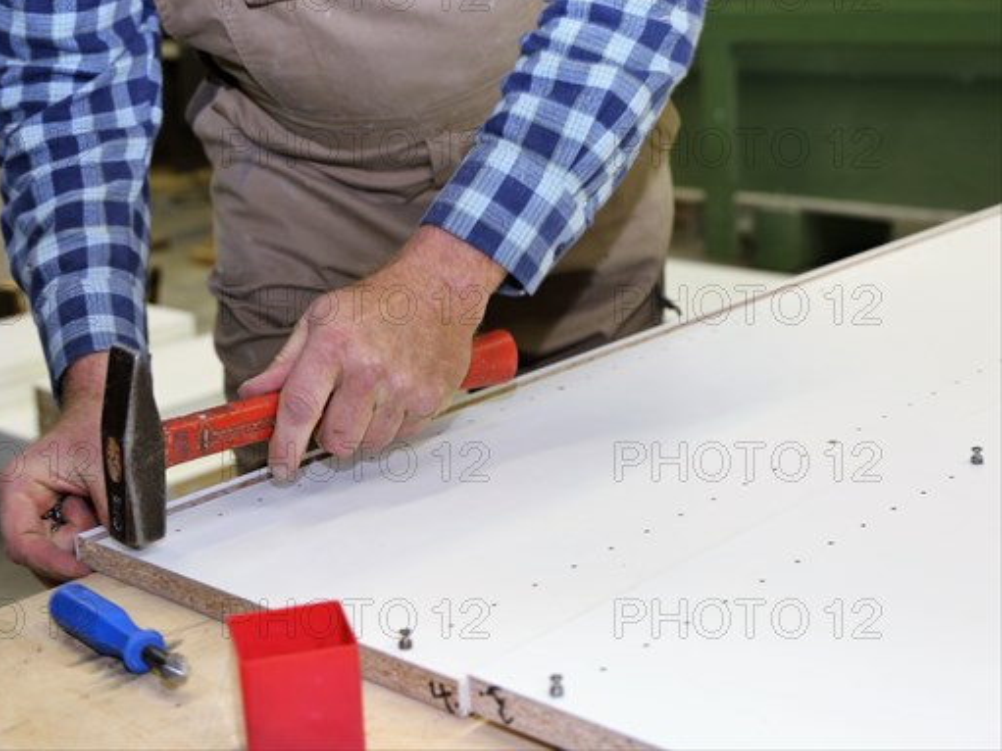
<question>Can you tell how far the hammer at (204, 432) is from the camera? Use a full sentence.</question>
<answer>The camera sees the hammer at (204, 432) at a depth of 147 cm.</answer>
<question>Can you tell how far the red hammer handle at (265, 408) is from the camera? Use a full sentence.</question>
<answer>The camera sees the red hammer handle at (265, 408) at a depth of 149 cm.</answer>
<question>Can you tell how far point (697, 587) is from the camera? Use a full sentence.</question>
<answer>The camera sees point (697, 587) at a depth of 133 cm.</answer>
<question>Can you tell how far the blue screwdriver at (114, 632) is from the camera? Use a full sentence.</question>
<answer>The camera sees the blue screwdriver at (114, 632) at a depth of 131 cm.</answer>
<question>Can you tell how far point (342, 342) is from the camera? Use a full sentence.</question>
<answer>The camera sees point (342, 342) at a depth of 147 cm.</answer>
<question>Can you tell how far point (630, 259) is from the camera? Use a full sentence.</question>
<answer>The camera sees point (630, 259) at a depth of 197 cm.</answer>
